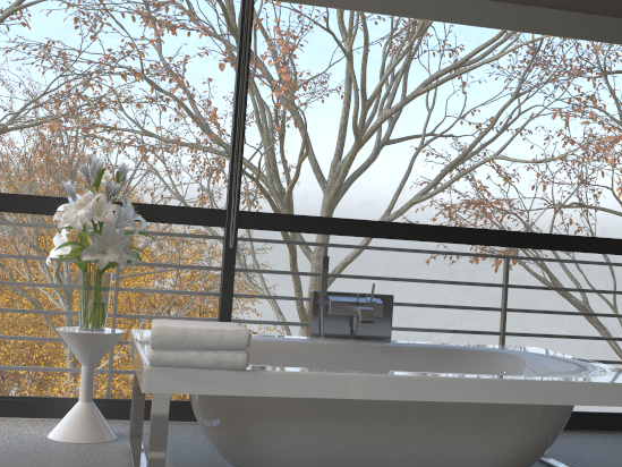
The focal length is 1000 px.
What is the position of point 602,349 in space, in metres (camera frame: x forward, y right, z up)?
(7.48, 2.18, -0.87)

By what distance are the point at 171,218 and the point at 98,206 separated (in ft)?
2.16

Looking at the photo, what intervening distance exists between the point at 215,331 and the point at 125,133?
3.90 m

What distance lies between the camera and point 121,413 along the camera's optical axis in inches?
200

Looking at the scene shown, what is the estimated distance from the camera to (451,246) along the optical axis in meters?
7.05

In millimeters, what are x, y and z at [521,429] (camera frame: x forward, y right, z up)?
(3733, 784, -726)

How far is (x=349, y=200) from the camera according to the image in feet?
22.8

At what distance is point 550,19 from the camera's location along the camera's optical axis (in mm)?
5511

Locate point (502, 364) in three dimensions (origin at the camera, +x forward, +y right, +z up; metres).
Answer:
(4.56, 0.87, -0.59)

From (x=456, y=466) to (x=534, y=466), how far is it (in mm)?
900

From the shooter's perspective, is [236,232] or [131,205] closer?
[131,205]

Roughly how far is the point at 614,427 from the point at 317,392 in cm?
292

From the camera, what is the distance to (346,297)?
4.73 metres

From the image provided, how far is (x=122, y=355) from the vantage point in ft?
117

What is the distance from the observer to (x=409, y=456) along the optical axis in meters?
3.70

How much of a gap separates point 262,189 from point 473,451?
13237 mm

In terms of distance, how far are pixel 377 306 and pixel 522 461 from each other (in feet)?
3.70

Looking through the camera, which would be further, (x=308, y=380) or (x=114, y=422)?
(x=114, y=422)

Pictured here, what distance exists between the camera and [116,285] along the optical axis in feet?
27.7

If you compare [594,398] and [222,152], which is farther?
[222,152]

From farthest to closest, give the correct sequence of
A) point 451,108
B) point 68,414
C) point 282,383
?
point 451,108
point 68,414
point 282,383

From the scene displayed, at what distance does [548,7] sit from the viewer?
5524 mm

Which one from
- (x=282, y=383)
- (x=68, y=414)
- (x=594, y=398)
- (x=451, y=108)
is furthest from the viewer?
(x=451, y=108)
